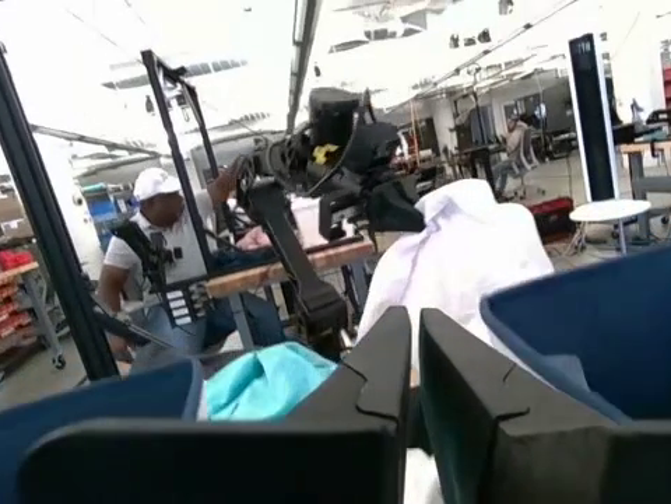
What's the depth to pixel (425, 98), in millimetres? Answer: Depth: 5103mm.
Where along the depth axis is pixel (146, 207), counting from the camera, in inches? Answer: About 89.9in from the camera.
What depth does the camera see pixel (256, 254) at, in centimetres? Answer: It's roughly 244.2cm from the lens.
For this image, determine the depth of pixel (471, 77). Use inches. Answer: I'd estimate 199.3in.
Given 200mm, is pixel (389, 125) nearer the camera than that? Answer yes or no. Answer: No
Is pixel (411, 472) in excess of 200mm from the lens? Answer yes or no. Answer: Yes
